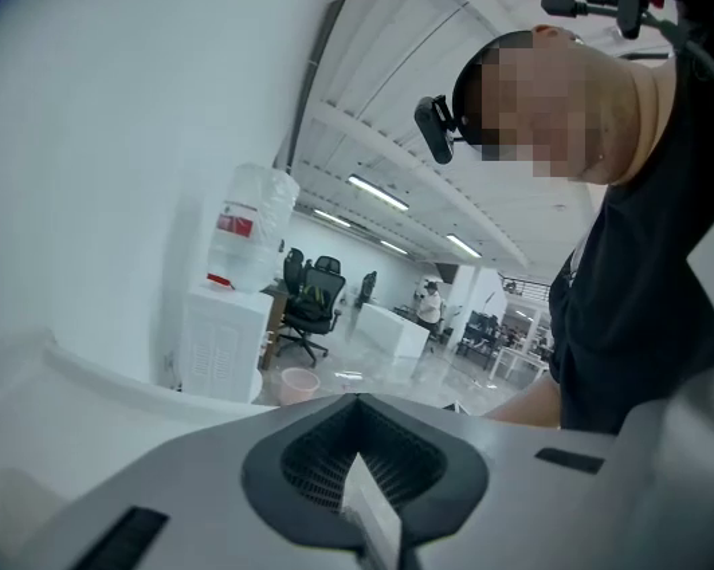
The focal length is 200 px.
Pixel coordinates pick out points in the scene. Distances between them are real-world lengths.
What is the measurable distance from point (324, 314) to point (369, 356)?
116.7cm

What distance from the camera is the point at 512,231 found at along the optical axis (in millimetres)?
3307

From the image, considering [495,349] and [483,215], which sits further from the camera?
[495,349]

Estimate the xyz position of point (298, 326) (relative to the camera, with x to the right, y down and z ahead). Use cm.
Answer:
(-62.1, 44.0, 206.3)

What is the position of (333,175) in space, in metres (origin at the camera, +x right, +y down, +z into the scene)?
(-0.489, -2.333, 3.987)

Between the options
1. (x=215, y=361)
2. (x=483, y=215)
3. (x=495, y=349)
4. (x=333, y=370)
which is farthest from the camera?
(x=495, y=349)

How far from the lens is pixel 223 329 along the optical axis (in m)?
0.60

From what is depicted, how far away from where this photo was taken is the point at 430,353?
4134 mm

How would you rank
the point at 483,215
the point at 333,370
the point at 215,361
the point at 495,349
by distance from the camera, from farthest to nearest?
the point at 495,349
the point at 483,215
the point at 333,370
the point at 215,361

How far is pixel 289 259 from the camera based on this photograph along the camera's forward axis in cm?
248.2

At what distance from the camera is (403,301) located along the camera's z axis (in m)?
5.67

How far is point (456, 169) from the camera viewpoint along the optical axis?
2.47 meters

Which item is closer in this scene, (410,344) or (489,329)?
(410,344)

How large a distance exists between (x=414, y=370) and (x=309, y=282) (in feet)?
6.71

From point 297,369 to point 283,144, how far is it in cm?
310.4

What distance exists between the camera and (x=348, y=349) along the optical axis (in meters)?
2.86

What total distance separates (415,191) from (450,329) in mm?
3537

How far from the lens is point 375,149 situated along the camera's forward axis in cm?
244.3

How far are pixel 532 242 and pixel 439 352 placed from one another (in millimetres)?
3100

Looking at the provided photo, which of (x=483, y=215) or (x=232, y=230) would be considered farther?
(x=483, y=215)

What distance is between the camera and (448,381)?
287.9 cm

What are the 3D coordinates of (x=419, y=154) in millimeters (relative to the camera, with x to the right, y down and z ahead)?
(864, -1825, 2506)

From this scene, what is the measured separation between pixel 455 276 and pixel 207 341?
5.70 metres
